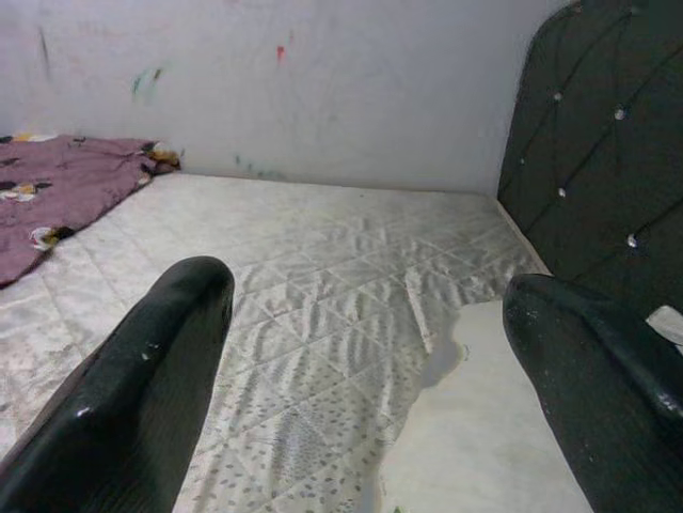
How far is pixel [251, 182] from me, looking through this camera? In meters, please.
~1.388 m
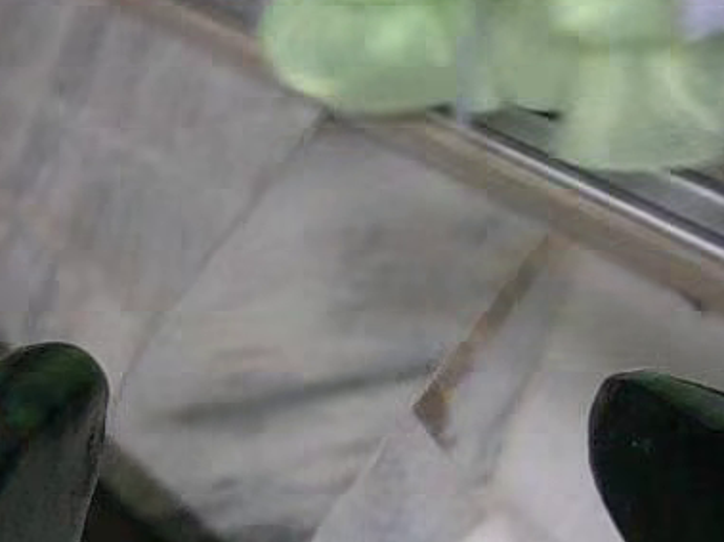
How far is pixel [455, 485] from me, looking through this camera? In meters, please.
~0.699 m
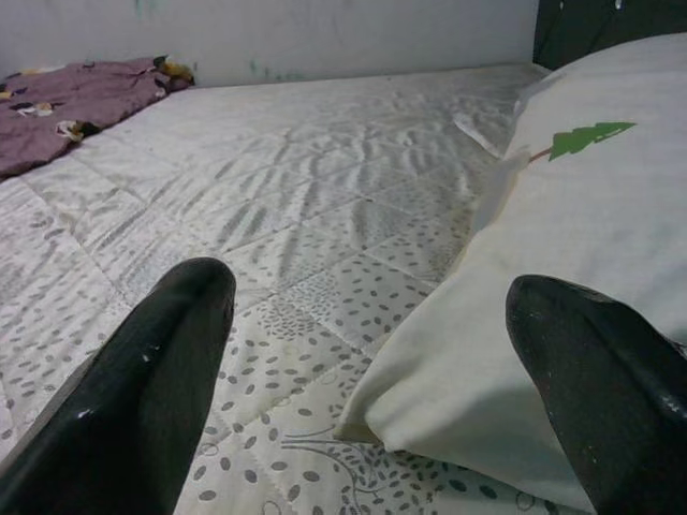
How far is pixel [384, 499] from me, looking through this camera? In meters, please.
~0.216 m
